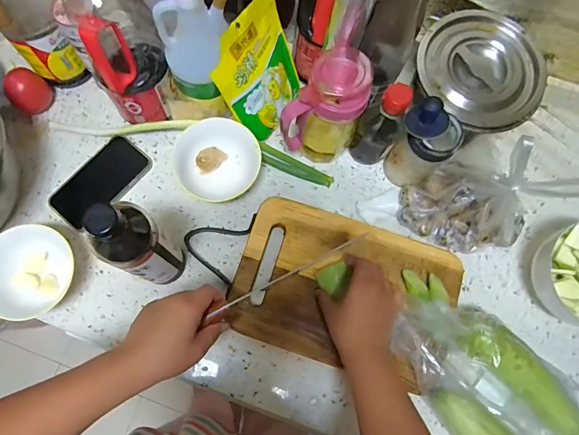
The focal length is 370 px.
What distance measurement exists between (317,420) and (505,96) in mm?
500

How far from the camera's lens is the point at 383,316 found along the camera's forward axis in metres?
0.428

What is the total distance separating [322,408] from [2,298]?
449mm

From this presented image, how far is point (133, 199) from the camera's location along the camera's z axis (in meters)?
0.537

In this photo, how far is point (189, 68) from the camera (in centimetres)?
47.2

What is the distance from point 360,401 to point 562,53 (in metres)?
0.565

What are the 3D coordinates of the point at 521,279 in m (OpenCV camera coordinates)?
(0.334, 0.091, 0.557)

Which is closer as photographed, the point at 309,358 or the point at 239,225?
the point at 309,358

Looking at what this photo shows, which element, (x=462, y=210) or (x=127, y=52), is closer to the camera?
(x=127, y=52)

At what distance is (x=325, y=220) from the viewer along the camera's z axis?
0.535 m

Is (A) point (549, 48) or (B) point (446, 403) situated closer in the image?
(B) point (446, 403)

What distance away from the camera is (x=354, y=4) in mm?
405

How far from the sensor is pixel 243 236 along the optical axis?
53.8 cm

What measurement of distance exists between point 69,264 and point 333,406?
41.7 cm

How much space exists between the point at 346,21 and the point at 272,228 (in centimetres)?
26.7

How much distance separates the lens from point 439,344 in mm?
490

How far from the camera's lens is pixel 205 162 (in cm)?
52.2

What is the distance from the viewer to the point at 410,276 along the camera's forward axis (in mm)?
518

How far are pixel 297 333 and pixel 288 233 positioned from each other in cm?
14.1

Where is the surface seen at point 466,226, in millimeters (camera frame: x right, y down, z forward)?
(251, 15, 549)

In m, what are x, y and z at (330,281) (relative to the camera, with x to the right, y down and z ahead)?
(0.054, 0.087, 0.497)
